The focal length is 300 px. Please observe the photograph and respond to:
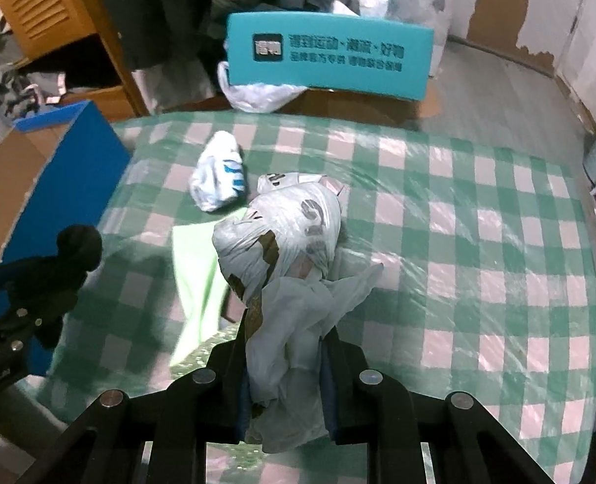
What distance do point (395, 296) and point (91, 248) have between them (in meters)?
0.26

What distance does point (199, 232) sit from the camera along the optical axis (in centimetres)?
25.2

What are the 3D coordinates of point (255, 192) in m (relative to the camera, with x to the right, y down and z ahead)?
(-0.046, -0.054, 0.325)

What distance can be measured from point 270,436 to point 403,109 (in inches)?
22.13

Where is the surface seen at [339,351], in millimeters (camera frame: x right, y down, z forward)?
(13, 34, 89)

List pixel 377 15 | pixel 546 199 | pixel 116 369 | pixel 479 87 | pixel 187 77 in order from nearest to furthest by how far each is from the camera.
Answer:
pixel 116 369 < pixel 546 199 < pixel 377 15 < pixel 187 77 < pixel 479 87

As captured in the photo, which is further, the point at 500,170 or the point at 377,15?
the point at 377,15

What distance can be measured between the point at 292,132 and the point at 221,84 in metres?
0.26

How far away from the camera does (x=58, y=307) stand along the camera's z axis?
0.474 ft

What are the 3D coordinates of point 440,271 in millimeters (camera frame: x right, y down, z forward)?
(142, 29, 279)

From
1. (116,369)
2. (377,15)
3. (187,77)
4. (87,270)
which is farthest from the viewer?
(187,77)

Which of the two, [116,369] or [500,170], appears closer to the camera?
[116,369]

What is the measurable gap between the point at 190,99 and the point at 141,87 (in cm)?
16.1

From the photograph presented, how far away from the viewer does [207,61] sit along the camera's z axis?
75.9cm

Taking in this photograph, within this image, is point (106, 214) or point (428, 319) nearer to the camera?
point (428, 319)

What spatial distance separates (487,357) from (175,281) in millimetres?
314

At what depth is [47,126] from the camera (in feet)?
0.99

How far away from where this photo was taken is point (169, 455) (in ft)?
0.15

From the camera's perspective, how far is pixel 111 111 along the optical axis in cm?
79.5

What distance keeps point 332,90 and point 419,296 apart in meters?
0.38

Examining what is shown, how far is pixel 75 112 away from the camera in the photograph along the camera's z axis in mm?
276

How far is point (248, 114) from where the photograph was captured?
35.8cm

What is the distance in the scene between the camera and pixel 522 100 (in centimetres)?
94.1
